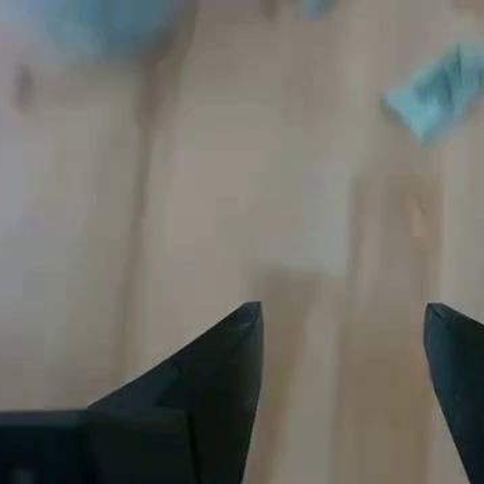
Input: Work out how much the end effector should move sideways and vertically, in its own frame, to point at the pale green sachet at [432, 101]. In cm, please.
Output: It's 5cm right and 5cm up.
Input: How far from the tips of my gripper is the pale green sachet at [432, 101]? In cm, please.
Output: Around 14cm to the pale green sachet at [432, 101].
